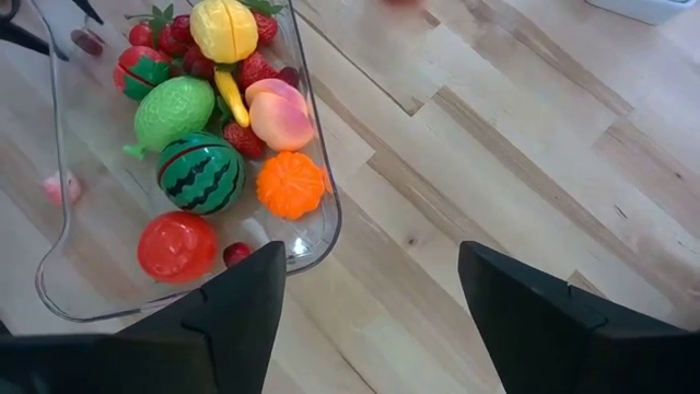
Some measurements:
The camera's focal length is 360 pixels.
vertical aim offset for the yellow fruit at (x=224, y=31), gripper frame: up by 3.0 inches
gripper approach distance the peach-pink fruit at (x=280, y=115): 7.0 inches
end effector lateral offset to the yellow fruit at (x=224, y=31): left by 4.0 inches
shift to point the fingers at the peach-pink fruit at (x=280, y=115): left by 2.5 inches, up by 0.7 inches
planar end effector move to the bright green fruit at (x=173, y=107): left by 5.6 inches, up by 0.9 inches
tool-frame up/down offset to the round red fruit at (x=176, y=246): down by 2.6 inches
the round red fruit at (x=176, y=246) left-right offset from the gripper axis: left by 5.2 inches
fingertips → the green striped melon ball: 7.0 inches
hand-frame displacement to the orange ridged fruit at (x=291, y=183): left by 2.1 inches, down by 1.2 inches, forward by 6.1 inches
